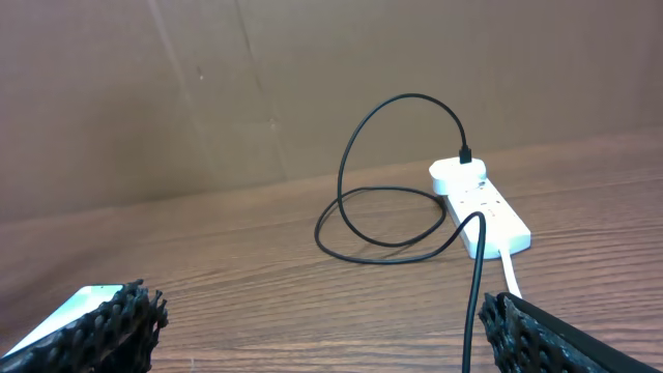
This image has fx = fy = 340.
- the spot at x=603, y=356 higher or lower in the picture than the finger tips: lower
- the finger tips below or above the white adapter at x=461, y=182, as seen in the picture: below
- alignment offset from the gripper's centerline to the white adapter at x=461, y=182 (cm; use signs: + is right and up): [16.8, -10.5]
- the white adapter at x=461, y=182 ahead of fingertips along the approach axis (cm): 32.1
